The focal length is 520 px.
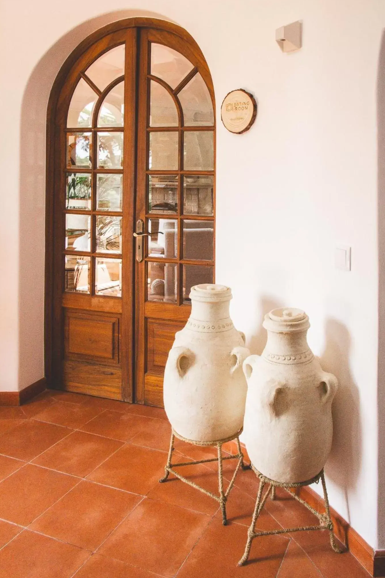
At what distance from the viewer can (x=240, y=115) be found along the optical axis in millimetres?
2651

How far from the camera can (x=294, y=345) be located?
2.08 metres

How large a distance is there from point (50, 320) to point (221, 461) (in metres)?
1.84

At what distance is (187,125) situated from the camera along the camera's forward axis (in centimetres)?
321

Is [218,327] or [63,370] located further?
[63,370]

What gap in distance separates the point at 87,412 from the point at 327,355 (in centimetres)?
181

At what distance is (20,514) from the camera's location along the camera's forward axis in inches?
92.0

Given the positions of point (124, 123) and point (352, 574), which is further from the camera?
point (124, 123)

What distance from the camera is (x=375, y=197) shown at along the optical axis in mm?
1894

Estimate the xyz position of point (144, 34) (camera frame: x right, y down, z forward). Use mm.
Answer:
(-300, -1610, 3264)

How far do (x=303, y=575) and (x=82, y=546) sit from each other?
0.89 meters

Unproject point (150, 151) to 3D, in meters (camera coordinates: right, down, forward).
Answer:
(-0.27, -0.89, 3.34)

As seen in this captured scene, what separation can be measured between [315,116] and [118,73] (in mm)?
1653

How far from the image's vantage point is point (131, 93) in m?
3.30

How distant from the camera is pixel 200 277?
3272 mm

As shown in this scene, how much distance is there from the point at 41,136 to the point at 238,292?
179 centimetres

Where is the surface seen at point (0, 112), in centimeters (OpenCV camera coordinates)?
(-124, -114, 334)

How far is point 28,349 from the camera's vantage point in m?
3.58

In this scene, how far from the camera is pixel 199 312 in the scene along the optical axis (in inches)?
96.0

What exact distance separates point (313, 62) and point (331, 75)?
0.18 metres

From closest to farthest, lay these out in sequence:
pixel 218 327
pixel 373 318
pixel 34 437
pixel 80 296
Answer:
pixel 373 318 → pixel 218 327 → pixel 34 437 → pixel 80 296

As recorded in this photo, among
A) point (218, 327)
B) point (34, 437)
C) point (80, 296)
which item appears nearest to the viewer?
point (218, 327)

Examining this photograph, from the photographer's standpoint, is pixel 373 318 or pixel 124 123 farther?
pixel 124 123
